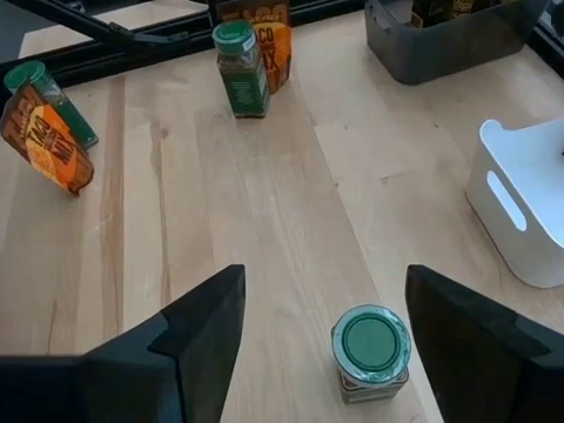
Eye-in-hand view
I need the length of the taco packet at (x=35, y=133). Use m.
0.115 m

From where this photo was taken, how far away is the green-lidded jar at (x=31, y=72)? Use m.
0.406 m

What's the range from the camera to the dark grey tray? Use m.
0.432 m

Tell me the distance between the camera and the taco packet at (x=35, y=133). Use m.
0.394 m

